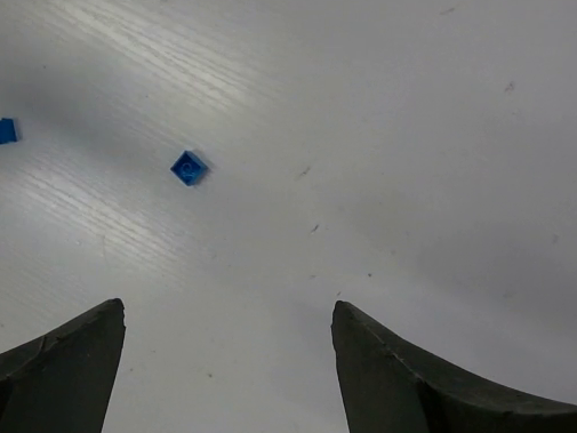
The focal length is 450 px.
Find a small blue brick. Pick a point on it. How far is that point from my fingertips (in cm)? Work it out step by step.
Where the fingertips would meet: at (226, 310), depth ≈ 14.9 cm
Small blue brick: at (189, 168), depth ≈ 28.2 cm
Forward = object depth - fingertip depth = 28.2 - 14.9 = 13.3 cm
Right of the fingertips ≈ -2.8 cm
Down from the fingertips ≈ -7.2 cm
Total distance = sqrt(forward^2 + right^2 + down^2) = sqrt(13.3^2 + (-2.8)^2 + (-7.2)^2) = 15.4 cm
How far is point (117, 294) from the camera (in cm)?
31.4
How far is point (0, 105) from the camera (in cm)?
30.3
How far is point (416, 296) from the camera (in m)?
0.276
